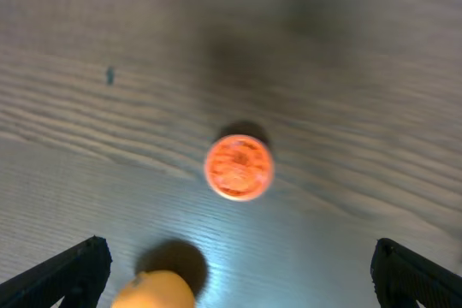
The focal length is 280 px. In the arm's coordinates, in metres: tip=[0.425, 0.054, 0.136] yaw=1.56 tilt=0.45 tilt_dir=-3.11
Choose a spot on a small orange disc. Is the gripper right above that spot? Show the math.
Small orange disc: at (239, 167)
Spot straight below the gripper: (238, 195)
Gap right in the image ≈ 0.001 m
Gap up in the image ≈ 0.023 m
Image right, in the arm's axes = (cos(yaw), sin(yaw)) = (cos(1.56), sin(1.56)) = (0.011, 1.000)
Image up, in the arm's axes = (-sin(yaw), cos(yaw)) = (-1.000, 0.011)
Move = gap right · image right + gap up · image up = 0.001 · (0.011, 1.000) + 0.023 · (-1.000, 0.011) = (-0.023, 0.001) m
Target = tip + move = (0.425, 0.054) + (-0.023, 0.001) = (0.402, 0.055) m
Length of the move = √((-0.023)² + 0.001²) = 0.023 m
Lined up (within 0.02 m)? 0.023 ≥ 0.02, so no
